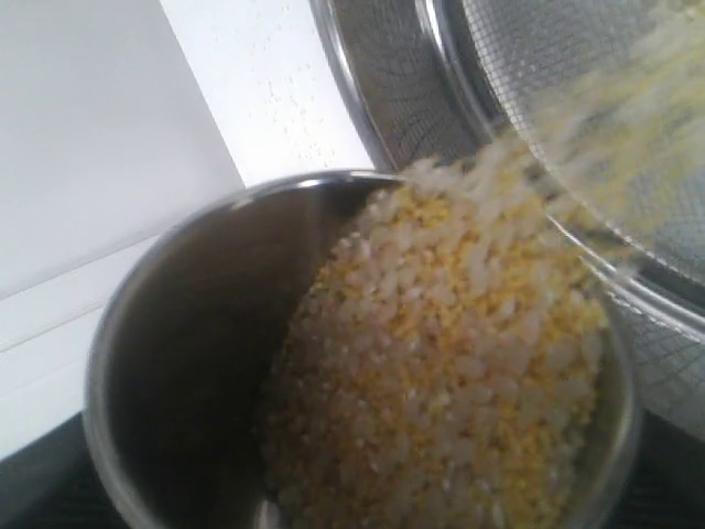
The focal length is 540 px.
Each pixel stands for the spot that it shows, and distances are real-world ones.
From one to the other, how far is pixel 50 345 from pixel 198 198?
0.975 ft

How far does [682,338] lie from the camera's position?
166 millimetres

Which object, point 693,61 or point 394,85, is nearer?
point 693,61

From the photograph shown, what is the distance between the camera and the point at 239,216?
0.098m

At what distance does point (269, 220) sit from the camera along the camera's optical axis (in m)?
0.101

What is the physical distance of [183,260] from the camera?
0.094m

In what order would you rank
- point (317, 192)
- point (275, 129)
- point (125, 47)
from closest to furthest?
point (317, 192) → point (275, 129) → point (125, 47)

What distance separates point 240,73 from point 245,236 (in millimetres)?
298

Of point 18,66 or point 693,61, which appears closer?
point 693,61

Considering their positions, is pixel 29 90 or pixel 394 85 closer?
pixel 394 85

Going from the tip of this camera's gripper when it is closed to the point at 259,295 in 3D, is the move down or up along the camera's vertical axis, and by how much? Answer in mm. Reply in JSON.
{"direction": "up", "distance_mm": 21}

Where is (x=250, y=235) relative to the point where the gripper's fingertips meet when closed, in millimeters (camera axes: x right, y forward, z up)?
(-20, -19, 33)

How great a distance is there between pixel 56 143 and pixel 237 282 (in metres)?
0.795

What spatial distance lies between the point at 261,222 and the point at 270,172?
1.006ft

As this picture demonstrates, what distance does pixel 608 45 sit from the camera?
0.471 ft

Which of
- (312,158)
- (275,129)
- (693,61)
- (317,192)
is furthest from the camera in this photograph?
(275,129)

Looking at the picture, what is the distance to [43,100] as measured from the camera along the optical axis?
2.517ft

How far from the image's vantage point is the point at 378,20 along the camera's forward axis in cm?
16.0

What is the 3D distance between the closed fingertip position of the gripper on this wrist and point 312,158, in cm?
23.0

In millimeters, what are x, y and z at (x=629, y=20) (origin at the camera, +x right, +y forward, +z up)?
(69, 137, 55)

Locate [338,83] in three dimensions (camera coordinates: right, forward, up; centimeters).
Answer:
(-0.4, 16.0, 4.6)

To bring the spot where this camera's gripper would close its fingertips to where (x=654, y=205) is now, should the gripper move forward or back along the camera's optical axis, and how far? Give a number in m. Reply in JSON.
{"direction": "forward", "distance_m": 0.031}

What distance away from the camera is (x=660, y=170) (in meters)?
0.145

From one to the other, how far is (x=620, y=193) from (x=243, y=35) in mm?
260

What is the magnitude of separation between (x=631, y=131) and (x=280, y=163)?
10.39 inches

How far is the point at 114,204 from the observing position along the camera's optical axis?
81.3 cm

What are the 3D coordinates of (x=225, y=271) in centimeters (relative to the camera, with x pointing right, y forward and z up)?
(-2.3, 10.1, -0.6)
